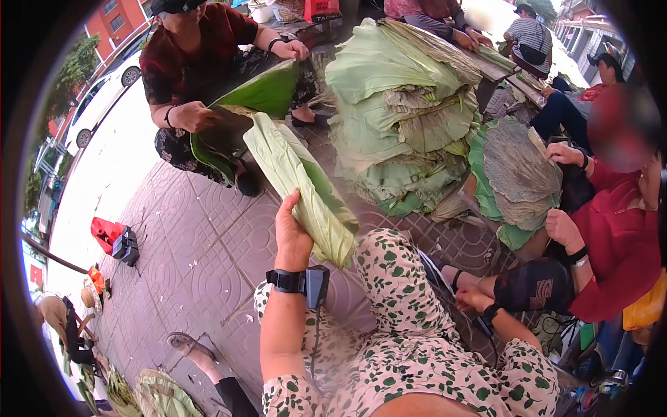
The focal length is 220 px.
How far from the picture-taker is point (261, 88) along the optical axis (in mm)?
525

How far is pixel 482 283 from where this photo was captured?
0.516m

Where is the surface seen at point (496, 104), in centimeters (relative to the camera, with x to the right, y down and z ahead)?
(113.9, -88.1, 119.3)

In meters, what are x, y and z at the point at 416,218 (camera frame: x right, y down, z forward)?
(0.269, 0.002, 0.832)

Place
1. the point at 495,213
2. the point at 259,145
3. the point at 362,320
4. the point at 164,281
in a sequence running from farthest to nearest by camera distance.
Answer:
the point at 164,281 > the point at 362,320 > the point at 495,213 > the point at 259,145

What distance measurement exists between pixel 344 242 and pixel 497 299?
43.3 cm

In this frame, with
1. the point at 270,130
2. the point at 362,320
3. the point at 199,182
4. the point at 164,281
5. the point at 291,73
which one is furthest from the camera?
the point at 199,182

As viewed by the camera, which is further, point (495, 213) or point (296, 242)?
point (495, 213)

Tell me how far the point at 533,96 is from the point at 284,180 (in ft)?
5.119

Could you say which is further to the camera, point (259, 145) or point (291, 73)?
point (291, 73)

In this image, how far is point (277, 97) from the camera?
2.026 feet

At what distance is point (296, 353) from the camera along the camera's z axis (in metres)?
0.314

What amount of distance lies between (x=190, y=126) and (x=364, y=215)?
689 millimetres

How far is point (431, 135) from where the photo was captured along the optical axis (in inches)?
20.48

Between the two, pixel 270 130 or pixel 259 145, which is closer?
pixel 270 130

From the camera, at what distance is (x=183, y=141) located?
51.7cm

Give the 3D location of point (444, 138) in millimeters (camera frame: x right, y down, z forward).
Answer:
(270, -227, 535)

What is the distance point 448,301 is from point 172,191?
61.88 inches

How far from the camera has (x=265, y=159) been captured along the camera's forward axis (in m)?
0.387

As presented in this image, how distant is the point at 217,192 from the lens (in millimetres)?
943

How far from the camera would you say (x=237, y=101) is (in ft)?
1.703

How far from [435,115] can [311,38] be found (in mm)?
1233

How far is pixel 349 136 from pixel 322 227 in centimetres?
40.1
